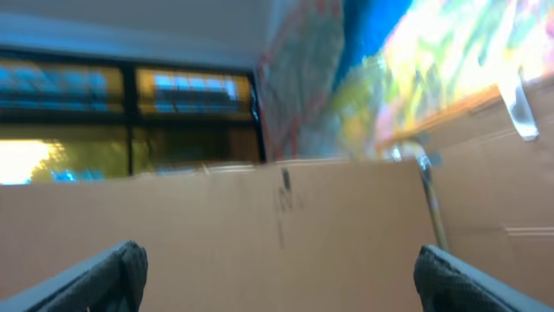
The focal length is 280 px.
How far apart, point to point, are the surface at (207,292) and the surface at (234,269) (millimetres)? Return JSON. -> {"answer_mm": 85}
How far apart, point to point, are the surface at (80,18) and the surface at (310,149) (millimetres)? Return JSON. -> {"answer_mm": 2036}
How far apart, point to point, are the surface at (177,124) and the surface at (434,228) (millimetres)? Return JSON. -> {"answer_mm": 2367}
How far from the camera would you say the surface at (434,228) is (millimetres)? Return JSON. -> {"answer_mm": 1084}
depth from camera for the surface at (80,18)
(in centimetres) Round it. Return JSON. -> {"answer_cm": 215}
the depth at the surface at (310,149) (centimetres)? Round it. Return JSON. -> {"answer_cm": 207}
